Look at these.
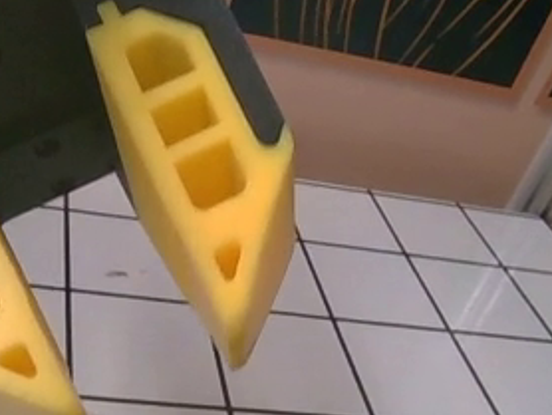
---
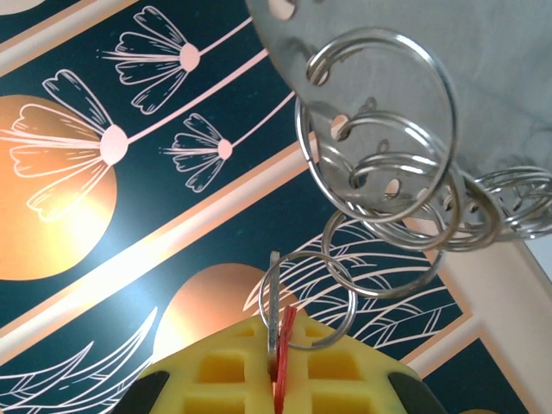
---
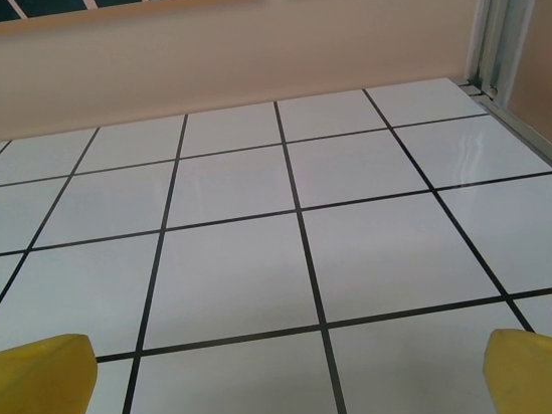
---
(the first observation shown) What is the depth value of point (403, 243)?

Close to 732 millimetres.

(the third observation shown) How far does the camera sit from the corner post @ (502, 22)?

428 millimetres, roughly.

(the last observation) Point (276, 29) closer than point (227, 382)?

nope

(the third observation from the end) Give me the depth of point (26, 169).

Its depth is about 179 millimetres.

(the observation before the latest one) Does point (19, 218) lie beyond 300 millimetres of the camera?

yep

